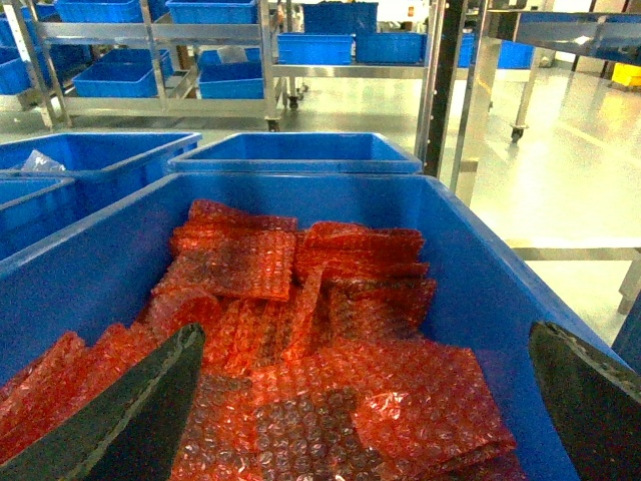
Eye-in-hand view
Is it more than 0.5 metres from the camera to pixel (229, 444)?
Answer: no
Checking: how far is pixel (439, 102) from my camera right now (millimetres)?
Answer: Maybe 751 millimetres.
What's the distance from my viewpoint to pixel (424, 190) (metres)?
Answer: Depth: 0.509 metres.
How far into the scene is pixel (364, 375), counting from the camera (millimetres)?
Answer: It's 268 millimetres away.
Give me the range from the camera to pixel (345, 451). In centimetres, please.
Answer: Around 22.1 centimetres.
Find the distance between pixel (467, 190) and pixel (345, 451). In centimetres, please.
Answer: Approximately 69.6 centimetres.
